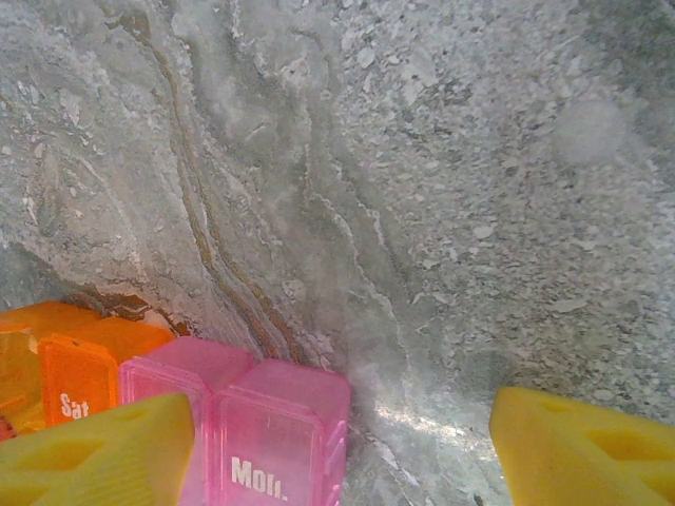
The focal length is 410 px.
Q: how far the spot at pixel (x=548, y=31) from the spot at pixel (x=620, y=156)
I need it in centimeters.
A: 2.7 centimeters
Q: how far the spot at pixel (x=107, y=391) from the spot at pixel (x=590, y=92)
I need it in centimeters.
A: 13.0 centimeters
Q: how far the spot at pixel (x=115, y=119) from the spot at pixel (x=489, y=221)
I need it in centimeters.
A: 10.6 centimeters
Q: Depth estimate for the spot at pixel (x=620, y=156), please. I need it in centimeters.
A: 7.7 centimeters
Q: Tell me the distance between the camera and the spot at pixel (x=115, y=119). I need it in centimeters.
A: 11.8 centimeters
Q: which is deeper the spot at pixel (x=107, y=391) or the spot at pixel (x=590, y=92)
A: The spot at pixel (x=107, y=391)
Q: Is the spot at pixel (x=489, y=221) farther from the camera than the spot at pixel (x=353, y=431)?
A: No
Q: How far does the camera sit from the spot at pixel (x=548, y=31) in centimeters?
A: 7.7 centimeters
